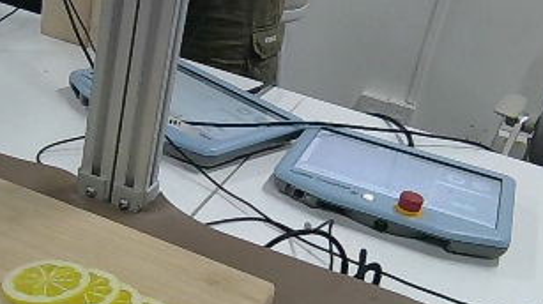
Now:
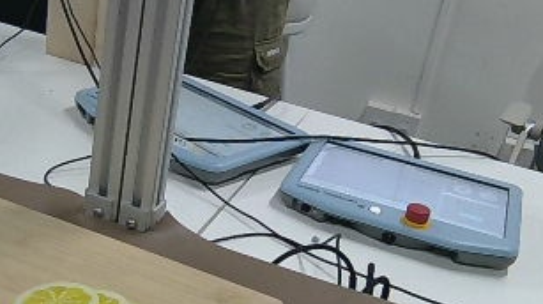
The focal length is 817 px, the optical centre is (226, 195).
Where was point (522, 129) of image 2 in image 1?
[516, 122]
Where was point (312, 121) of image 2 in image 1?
[307, 107]
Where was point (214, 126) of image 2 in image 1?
[210, 110]
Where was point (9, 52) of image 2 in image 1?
[4, 30]
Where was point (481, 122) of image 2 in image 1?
[476, 114]
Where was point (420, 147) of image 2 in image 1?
[414, 136]
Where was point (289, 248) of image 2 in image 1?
[280, 232]
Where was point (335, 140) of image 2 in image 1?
[329, 127]
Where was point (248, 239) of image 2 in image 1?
[241, 223]
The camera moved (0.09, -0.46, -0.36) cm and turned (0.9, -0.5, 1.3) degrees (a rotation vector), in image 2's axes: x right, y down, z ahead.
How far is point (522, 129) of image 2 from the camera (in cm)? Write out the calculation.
Same point in image 1: (516, 122)
Lens distortion: small
With the camera's turn undone = (516, 122) rotated by (-0.9, 0.5, -1.3) degrees = (522, 128)
Parallax in y = 128 - 129 = -1 px, too small to triangulate
Estimated depth ≈ 196.1 cm
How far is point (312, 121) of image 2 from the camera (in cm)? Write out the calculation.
Same point in image 1: (307, 107)
Lens distortion: small
With the camera's turn undone = (307, 107) rotated by (-0.9, 0.5, -1.3) degrees = (312, 118)
Parallax in y = 118 - 121 = -3 px, too small to triangulate
Estimated depth ≈ 131.4 cm
